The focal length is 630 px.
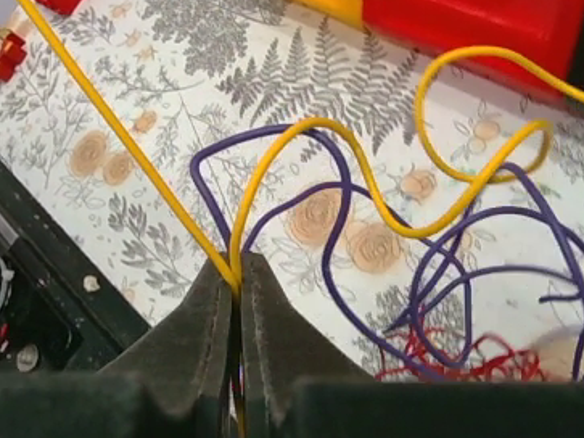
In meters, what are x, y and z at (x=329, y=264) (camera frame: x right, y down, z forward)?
(0.019, 0.024, 0.341)

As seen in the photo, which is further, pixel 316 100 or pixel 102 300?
pixel 102 300

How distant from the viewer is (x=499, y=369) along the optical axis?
283mm

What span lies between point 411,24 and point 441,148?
67mm

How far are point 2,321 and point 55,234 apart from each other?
73mm

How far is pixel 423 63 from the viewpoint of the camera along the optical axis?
0.36 metres

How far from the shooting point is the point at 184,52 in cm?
46.8

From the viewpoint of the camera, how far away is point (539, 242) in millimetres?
295

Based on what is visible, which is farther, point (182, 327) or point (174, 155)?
point (174, 155)

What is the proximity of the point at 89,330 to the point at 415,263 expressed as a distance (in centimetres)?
22.3

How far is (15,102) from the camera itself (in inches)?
22.02

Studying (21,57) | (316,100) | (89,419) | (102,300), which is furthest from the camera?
(21,57)

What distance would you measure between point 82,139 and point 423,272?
301mm

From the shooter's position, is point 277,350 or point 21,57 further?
point 21,57

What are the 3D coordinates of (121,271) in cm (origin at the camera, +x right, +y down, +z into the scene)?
(-11.3, 3.4, 41.3)

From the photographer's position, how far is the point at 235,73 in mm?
433

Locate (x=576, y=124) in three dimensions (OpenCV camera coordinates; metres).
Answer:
(0.134, -0.045, 0.307)

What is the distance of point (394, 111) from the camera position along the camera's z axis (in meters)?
0.36

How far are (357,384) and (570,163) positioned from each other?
0.30 meters

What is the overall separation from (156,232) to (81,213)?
0.264ft

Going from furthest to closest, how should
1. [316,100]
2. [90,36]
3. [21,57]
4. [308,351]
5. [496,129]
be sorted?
[21,57]
[90,36]
[316,100]
[496,129]
[308,351]

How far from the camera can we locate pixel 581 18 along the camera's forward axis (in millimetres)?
262

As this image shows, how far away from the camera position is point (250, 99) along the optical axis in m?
0.42
